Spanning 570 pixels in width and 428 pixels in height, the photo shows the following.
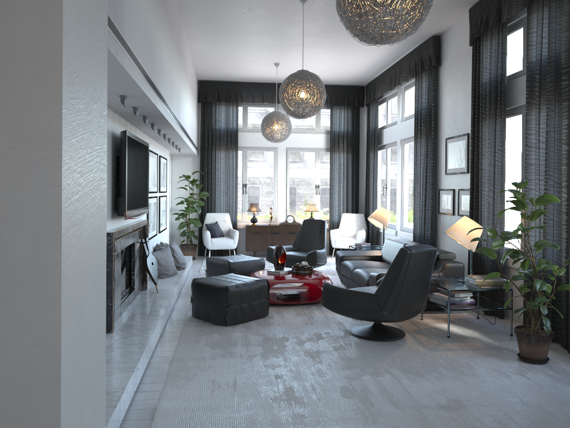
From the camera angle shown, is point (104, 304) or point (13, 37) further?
point (104, 304)

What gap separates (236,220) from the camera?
9.32m

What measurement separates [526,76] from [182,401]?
3913 millimetres

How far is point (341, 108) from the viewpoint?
9.55m

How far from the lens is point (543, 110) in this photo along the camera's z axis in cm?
424

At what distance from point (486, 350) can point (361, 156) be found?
6.20m

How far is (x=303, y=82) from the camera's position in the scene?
507 centimetres

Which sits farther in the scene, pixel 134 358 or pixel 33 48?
pixel 134 358

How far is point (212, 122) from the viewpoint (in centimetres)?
931

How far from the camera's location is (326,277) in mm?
5527

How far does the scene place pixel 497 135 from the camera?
4924 mm

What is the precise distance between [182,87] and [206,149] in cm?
315

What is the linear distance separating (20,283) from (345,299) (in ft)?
11.5

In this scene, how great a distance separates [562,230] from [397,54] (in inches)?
167

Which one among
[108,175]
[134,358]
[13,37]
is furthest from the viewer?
[108,175]

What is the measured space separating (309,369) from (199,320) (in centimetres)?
159

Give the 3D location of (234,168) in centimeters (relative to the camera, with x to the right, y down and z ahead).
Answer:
(-96, -49, 935)

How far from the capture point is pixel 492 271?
4.97 meters

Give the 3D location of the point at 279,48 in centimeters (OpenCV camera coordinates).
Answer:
(-8, -211, 714)

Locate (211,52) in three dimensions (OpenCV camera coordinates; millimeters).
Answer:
(-1098, -2121, 7401)

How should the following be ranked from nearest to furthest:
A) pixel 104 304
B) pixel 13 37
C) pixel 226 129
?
pixel 13 37, pixel 104 304, pixel 226 129

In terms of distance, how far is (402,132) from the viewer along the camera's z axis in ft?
25.8

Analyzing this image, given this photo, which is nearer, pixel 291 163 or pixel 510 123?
pixel 510 123
